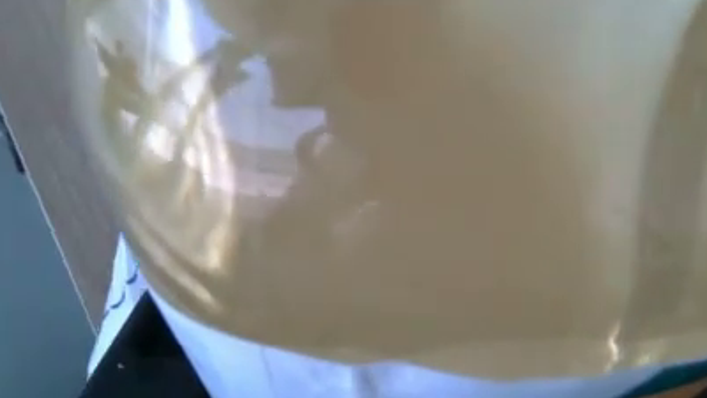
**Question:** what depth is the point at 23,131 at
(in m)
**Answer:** 0.393 m

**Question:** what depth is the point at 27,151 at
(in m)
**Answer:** 0.386 m

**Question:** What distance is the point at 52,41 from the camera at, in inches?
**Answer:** 17.5 in

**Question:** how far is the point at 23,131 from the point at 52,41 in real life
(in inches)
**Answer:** 3.6 in

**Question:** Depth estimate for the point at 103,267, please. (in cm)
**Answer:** 34.7 cm

